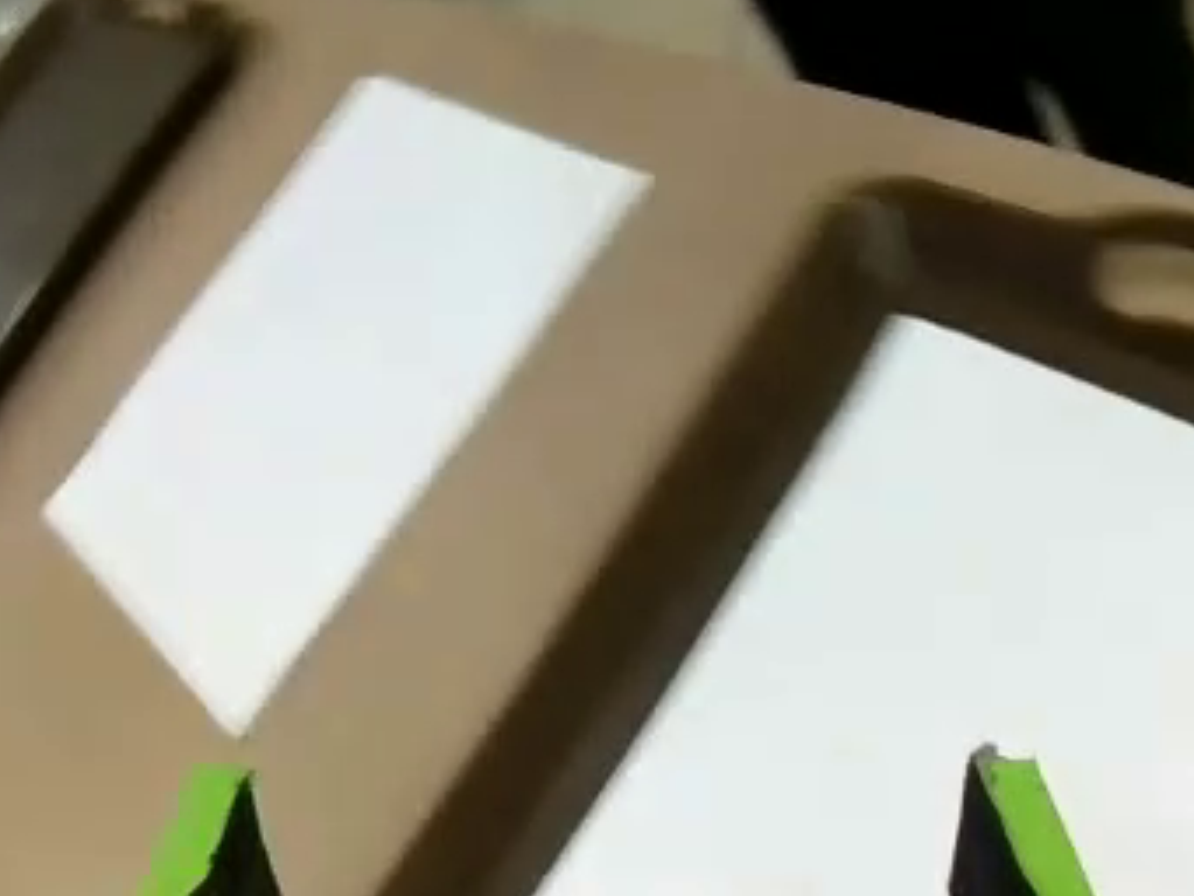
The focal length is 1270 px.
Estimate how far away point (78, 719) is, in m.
0.556
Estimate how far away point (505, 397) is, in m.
0.518
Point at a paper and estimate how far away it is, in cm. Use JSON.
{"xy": [432, 229], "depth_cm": 58.6}
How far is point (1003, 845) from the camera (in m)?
0.115
